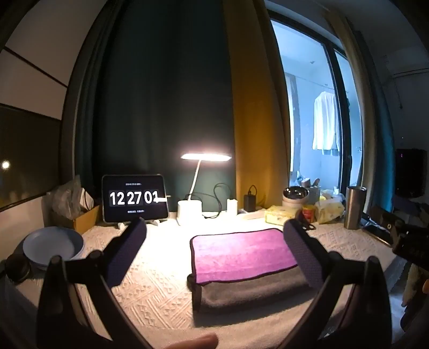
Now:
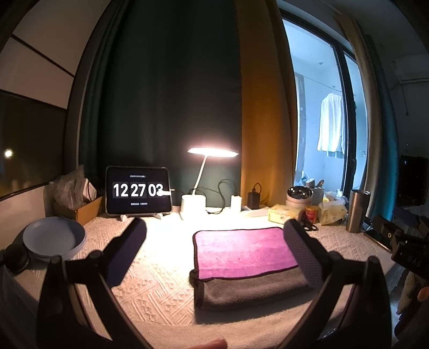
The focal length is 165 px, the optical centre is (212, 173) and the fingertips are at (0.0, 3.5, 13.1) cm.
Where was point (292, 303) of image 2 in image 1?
[291, 303]
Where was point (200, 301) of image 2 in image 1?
[198, 304]
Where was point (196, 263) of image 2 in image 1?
[194, 268]
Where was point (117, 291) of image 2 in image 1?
[116, 297]
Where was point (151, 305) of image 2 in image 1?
[150, 310]
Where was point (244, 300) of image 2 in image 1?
[242, 301]
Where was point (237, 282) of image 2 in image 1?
[235, 285]
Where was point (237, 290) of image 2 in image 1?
[235, 292]
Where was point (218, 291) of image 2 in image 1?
[216, 294]
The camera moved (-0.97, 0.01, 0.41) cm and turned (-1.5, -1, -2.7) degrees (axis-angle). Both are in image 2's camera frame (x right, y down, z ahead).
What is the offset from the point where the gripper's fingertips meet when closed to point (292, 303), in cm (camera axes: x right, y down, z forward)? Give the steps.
Match in image 1: (291, 303)
Lens distortion: too large to triangulate
Estimated depth ≈ 19.8 cm
Right of the camera ≈ 14.2 cm
Down from the camera ≈ 23.2 cm
From the fingertips = (right, down, depth) − fingertips = (14.2, 23.2, 19.8) − (0.0, 3.5, 13.1) = (14.2, 19.7, 6.7) cm
Is that point where the fingertips would close? no
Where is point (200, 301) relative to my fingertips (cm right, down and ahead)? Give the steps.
Match in image 1: (198, 304)
Lens distortion: too large to triangulate
Estimated depth ≈ 20.2 cm
Right of the camera ≈ -2.0 cm
Down from the camera ≈ 20.3 cm
From the fingertips = (right, down, depth) − fingertips = (-2.0, 20.3, 20.2) − (0.0, 3.5, 13.1) = (-2.0, 16.8, 7.1) cm
Is that point where the fingertips would close? no
